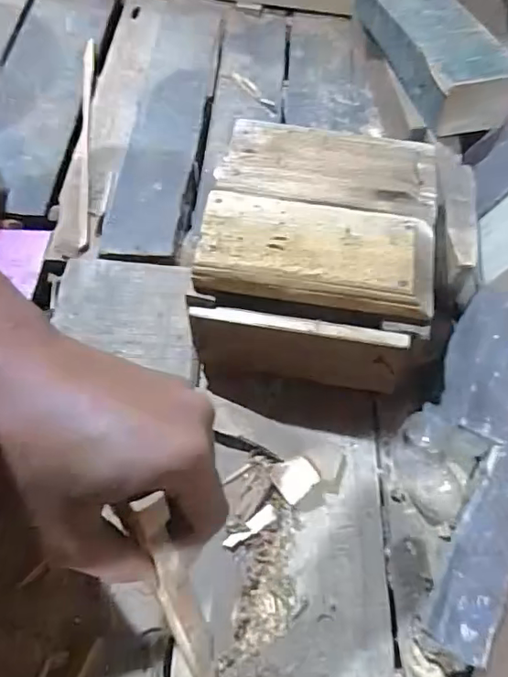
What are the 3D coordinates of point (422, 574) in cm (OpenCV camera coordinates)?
(15.0, 20.5, 47.3)

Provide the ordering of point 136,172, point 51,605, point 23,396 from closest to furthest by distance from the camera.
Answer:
1. point 23,396
2. point 51,605
3. point 136,172

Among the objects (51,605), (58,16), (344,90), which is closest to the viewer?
(51,605)

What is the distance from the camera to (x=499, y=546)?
17.03 inches

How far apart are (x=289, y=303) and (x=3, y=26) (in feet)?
2.45

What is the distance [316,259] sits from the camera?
47.2 centimetres

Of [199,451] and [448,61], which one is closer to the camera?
[199,451]

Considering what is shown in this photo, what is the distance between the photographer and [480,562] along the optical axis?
0.43 meters

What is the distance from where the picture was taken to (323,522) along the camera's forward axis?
0.50m

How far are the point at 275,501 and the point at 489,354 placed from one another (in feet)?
0.82

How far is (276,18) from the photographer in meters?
0.86

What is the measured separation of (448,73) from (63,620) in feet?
2.15

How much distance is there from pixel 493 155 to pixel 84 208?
0.51 metres

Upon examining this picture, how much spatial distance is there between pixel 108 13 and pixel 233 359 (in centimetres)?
72.6

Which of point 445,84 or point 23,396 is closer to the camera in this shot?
point 23,396

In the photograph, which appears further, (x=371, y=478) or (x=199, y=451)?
(x=371, y=478)

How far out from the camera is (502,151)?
0.59 metres

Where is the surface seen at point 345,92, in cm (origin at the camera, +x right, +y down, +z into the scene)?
(14.1, -37.7, 77.0)

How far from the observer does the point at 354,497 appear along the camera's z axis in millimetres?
505

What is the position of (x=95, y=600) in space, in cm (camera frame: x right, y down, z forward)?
(-12.6, 21.0, 46.2)

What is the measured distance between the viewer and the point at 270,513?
0.50m

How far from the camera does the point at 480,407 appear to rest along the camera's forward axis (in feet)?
1.58

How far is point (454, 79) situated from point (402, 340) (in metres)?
0.33
